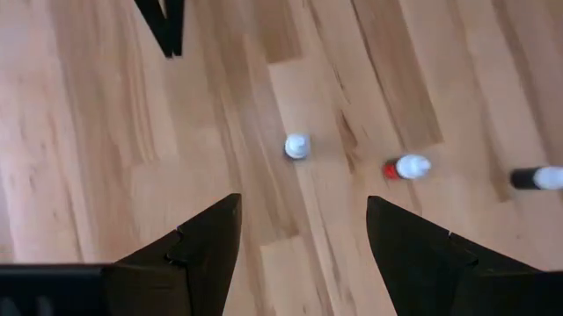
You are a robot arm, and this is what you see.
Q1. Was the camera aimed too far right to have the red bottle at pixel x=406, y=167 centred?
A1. no

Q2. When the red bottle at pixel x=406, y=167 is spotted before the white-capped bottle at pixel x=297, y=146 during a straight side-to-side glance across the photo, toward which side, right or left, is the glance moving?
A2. left

